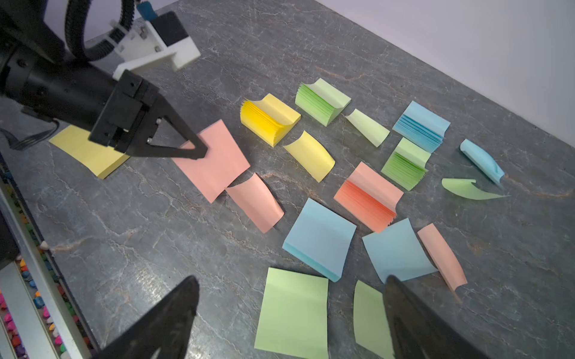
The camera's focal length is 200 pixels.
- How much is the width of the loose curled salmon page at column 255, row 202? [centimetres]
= 4.7
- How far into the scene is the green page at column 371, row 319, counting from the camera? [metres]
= 0.245
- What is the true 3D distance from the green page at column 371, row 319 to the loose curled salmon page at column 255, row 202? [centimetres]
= 20.5
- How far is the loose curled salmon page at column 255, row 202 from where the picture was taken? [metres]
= 0.301
